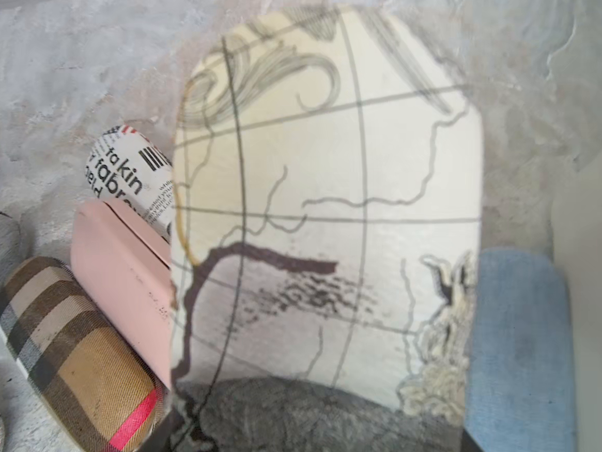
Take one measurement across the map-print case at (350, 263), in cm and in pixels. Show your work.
Actual size ≈ 5.8 cm
Opposite edges: (171, 253), (474, 271)
Size in the image = sqrt((474 - 171)^2 + (271 - 253)^2) = 304 px
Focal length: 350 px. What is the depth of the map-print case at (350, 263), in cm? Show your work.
Distance from the camera = focal length * actual size / size in the image = 350 * 5.8 / 304 = 6.7 cm
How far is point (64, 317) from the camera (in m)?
0.25
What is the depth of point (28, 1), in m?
0.40
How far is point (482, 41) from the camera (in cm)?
31.9
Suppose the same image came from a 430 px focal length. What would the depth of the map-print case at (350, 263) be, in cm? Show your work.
Distance from the camera = focal length * actual size / size in the image = 430 * 5.8 / 304 = 8.2 cm
